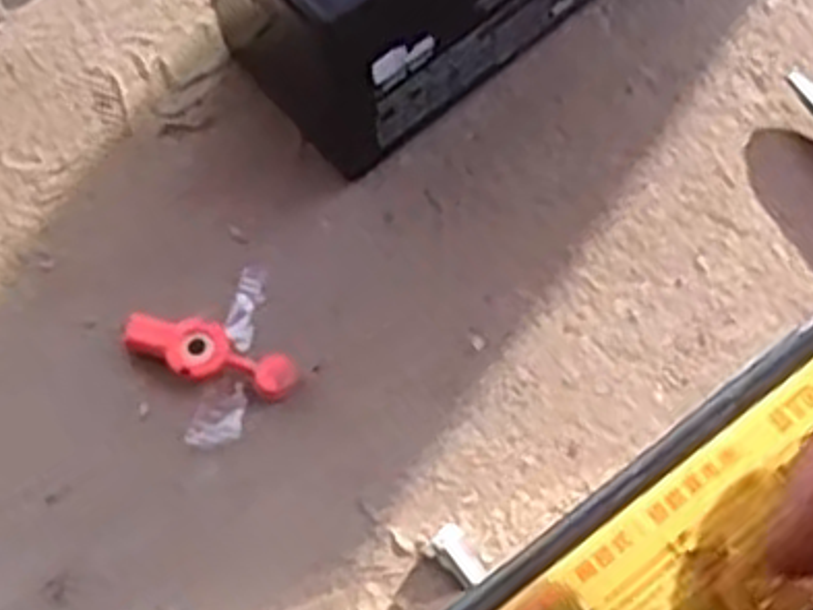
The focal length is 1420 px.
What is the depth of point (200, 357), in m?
0.40
